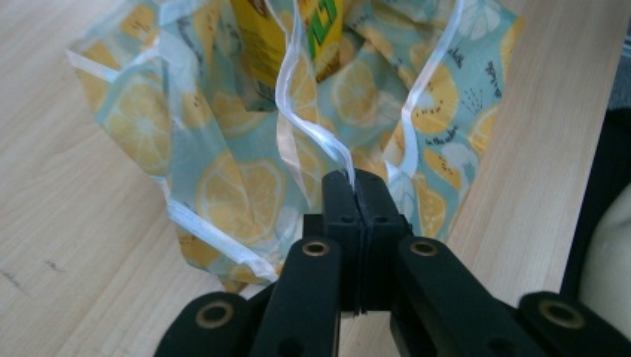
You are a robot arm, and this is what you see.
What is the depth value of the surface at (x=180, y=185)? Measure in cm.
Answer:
Looks like 16.9 centimeters.
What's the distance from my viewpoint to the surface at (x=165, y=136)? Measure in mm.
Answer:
165 millimeters from the camera.
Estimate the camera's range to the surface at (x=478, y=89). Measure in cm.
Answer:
Close to 18.4 centimeters.
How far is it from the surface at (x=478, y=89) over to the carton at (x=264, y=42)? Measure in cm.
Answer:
Somewhere around 13.1 centimeters.
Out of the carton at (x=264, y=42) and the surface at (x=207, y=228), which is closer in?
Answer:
The nearer one is the surface at (x=207, y=228).
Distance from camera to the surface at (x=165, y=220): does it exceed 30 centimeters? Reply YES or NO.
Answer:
NO
